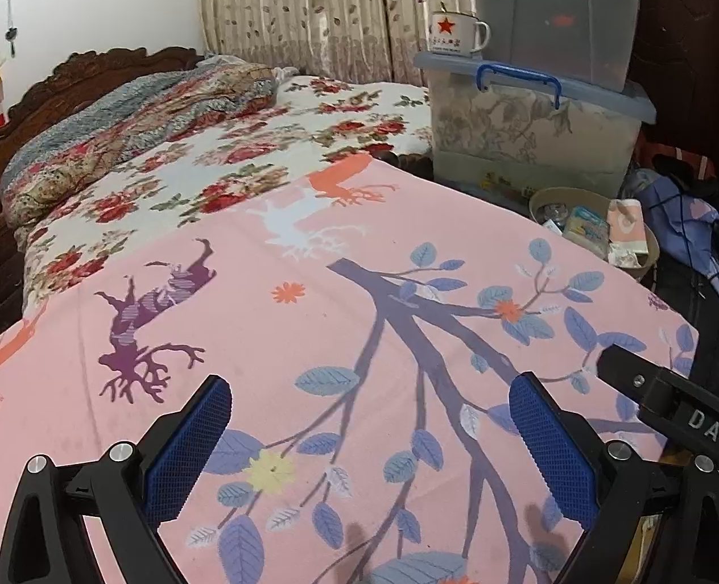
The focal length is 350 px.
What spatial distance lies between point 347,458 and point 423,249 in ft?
0.782

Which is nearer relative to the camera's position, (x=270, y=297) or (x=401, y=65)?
(x=270, y=297)

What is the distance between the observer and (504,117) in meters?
0.541

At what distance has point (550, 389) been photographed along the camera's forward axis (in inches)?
9.08

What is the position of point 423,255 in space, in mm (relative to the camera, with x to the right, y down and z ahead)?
(68, -39, 367)

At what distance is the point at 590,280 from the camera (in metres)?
0.313

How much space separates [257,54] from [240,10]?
0.350 m

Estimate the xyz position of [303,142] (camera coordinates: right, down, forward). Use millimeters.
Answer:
(-159, -414, 902)

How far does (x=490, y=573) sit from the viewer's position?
14.1cm

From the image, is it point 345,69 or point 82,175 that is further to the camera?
point 345,69

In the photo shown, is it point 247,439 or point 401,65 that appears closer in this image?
point 247,439

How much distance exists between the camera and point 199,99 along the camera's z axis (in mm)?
1273

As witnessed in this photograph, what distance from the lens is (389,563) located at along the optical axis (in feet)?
0.506

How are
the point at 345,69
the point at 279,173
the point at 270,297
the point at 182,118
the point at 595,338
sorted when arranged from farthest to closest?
the point at 345,69 > the point at 182,118 > the point at 279,173 > the point at 270,297 > the point at 595,338

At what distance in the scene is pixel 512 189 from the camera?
62.3cm

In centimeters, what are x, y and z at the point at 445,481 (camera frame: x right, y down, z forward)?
(5.2, 11.9, 19.1)

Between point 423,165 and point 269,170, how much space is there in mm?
362

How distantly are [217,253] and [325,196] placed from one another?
0.612 ft

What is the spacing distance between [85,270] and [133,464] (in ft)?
2.256

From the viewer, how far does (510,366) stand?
0.251m

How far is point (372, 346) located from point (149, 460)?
8.65 inches

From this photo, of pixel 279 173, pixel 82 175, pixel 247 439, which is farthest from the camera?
pixel 82 175

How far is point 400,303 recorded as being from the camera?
31.3 centimetres
